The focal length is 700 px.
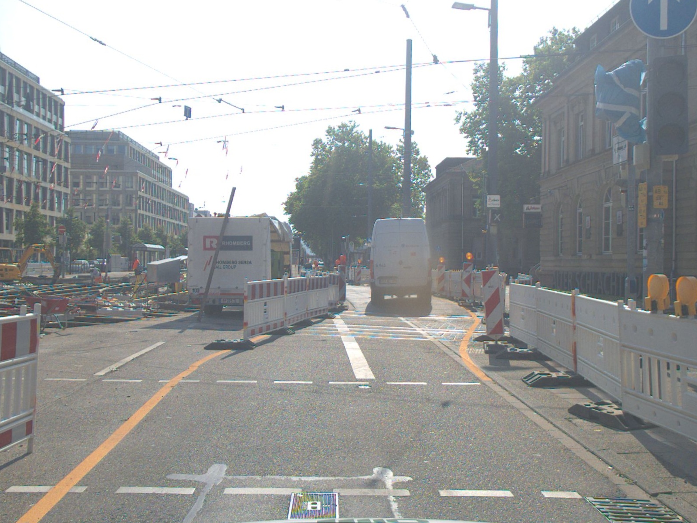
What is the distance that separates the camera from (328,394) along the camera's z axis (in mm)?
7872

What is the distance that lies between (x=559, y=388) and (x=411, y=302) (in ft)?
46.3

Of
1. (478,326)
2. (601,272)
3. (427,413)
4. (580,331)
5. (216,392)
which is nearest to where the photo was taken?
(427,413)

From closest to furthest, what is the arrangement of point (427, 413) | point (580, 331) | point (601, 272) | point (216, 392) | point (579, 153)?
1. point (427, 413)
2. point (216, 392)
3. point (580, 331)
4. point (601, 272)
5. point (579, 153)

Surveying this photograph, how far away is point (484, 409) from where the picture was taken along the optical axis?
7.19 meters

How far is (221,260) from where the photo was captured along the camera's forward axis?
56.2 ft

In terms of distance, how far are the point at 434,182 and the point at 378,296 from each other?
54698mm

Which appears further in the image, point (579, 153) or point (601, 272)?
point (579, 153)

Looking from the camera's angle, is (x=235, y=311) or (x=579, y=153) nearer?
(x=235, y=311)

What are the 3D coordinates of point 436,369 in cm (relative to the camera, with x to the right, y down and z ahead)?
(121, 142, 969)

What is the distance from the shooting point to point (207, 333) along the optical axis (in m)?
14.1

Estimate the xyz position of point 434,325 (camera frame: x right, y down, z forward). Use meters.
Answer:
(1.94, 1.37, 15.88)

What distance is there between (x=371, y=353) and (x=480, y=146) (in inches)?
2278

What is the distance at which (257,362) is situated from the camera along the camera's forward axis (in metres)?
10.2

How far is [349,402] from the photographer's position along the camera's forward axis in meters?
7.47

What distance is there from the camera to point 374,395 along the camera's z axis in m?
7.84

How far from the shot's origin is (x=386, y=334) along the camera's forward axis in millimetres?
13901

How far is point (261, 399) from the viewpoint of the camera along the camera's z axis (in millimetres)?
7588

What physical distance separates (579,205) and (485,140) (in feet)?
101

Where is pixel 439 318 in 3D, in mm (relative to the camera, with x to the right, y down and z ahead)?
(2345, 1404, 18162)

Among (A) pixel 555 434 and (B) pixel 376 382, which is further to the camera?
(B) pixel 376 382

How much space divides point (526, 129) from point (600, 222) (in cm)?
3297

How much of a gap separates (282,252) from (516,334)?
32.5 ft
